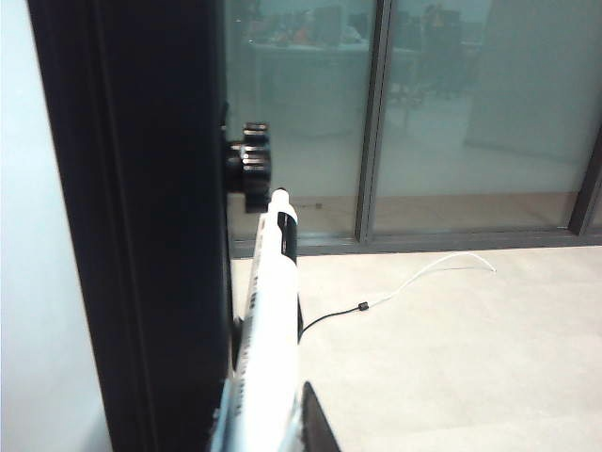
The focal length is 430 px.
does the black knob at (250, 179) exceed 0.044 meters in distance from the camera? yes
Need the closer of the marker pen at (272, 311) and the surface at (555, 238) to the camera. Of the marker pen at (272, 311) and the surface at (555, 238), the one in front from the camera's view is the marker pen at (272, 311).
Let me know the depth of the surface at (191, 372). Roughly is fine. The distance between the camera and the surface at (191, 372) comes out to 0.1 meters.
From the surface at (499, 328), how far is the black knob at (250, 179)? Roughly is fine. A string stretched from the surface at (499, 328) to the black knob at (250, 179) would measure 1.6 meters.
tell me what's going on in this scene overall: it's an indoor view with a white pen-like object up close, next to a tall black post. behind it there's a pale floor with a thin cable lying on it, and glass panels in dark frames. some office-like furniture shows faintly in the glass.
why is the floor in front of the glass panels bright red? the floor isn't red, it's a pale beige or off-white colour.
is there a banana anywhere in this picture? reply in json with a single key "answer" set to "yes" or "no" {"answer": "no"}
